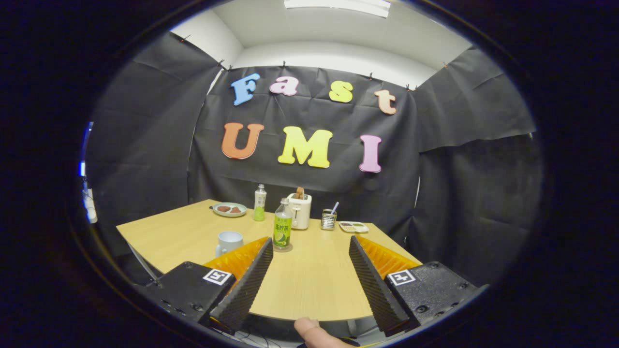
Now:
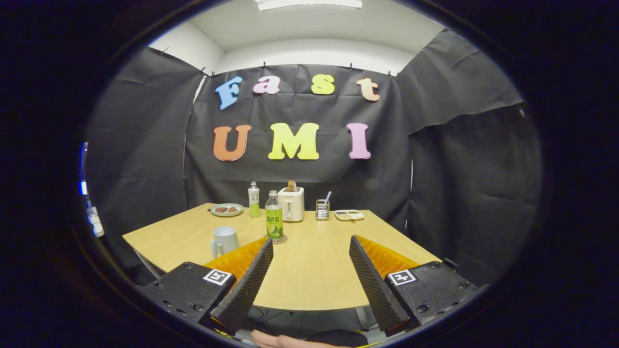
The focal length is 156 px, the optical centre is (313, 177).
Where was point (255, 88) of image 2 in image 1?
[272, 87]
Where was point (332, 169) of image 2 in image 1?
[341, 180]
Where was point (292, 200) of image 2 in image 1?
[300, 208]
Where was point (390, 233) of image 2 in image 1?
[393, 248]
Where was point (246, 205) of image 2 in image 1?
[251, 207]
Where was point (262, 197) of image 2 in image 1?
[269, 201]
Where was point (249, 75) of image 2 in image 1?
[267, 73]
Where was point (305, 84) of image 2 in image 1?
[323, 89]
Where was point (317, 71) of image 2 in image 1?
[336, 77]
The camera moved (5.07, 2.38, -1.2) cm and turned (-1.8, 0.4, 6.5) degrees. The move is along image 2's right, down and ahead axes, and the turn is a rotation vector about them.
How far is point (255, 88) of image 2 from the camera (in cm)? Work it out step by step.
Same point in image 1: (272, 87)
Lens distortion: too large to triangulate
Estimated depth ≈ 103.3 cm
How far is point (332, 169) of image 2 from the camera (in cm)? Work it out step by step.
Same point in image 1: (341, 180)
Lens distortion: small
Corrected for the turn = (341, 180) rotated by (1.8, -0.4, -6.5) degrees = (340, 172)
Shift in x = 340 - 332 = 8 px, too small to triangulate
Estimated depth ≈ 105.6 cm
